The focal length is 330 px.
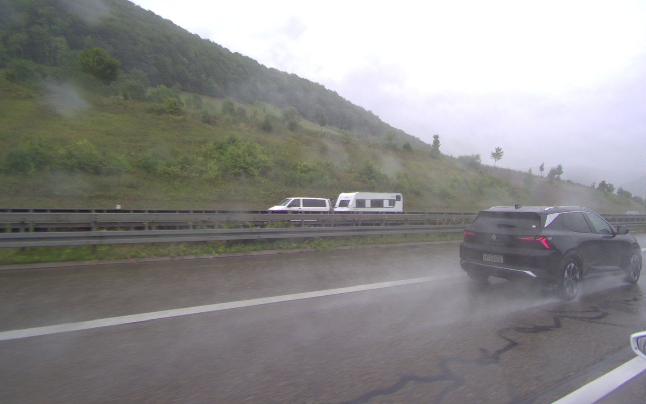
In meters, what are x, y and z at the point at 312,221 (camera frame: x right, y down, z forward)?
(-0.52, 0.64, 13.14)

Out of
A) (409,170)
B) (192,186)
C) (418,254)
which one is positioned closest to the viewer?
(418,254)

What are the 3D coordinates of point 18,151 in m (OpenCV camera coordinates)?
(-24.60, -4.07, 26.54)

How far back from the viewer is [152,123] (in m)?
44.4

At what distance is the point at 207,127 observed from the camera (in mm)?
48988

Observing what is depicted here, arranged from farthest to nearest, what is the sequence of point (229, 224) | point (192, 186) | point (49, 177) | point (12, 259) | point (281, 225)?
point (192, 186), point (49, 177), point (281, 225), point (229, 224), point (12, 259)

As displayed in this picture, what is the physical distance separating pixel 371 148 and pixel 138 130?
40.7m

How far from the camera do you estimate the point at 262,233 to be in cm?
1021

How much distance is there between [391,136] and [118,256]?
73383 mm

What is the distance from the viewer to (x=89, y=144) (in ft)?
101

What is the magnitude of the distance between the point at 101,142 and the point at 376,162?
40859 millimetres

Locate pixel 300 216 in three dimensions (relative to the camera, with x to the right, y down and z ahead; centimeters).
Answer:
(-84, 39, 1101)

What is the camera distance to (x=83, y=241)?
791 centimetres

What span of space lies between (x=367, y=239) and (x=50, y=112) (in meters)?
44.0

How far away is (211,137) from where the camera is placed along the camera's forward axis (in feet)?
137

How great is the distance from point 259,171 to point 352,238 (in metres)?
29.8

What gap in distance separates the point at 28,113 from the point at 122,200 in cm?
2107

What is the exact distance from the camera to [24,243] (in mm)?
7332

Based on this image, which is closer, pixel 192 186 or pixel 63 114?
pixel 192 186

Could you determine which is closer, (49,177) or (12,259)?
(12,259)

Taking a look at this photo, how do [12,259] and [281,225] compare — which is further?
[281,225]

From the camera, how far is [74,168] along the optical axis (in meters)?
28.4

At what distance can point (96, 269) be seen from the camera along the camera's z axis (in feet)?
26.3
